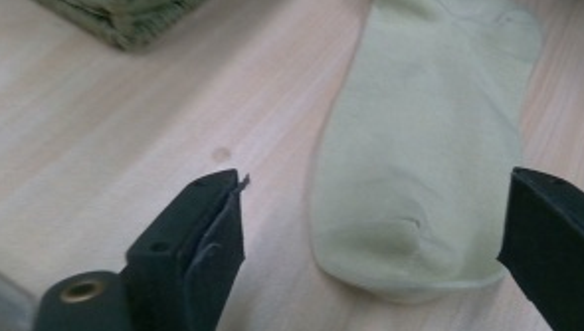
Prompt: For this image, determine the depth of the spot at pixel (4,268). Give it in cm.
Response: The camera is 11.9 cm from the spot at pixel (4,268).

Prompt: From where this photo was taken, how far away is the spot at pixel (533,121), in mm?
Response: I'd estimate 180 mm.

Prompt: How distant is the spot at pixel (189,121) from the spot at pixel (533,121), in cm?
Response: Estimated: 14.5 cm.

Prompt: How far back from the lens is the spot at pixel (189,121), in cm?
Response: I'd say 15.1 cm.

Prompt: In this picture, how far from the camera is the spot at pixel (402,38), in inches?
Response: Maybe 7.6 in.

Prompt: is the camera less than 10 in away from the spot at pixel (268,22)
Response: Yep

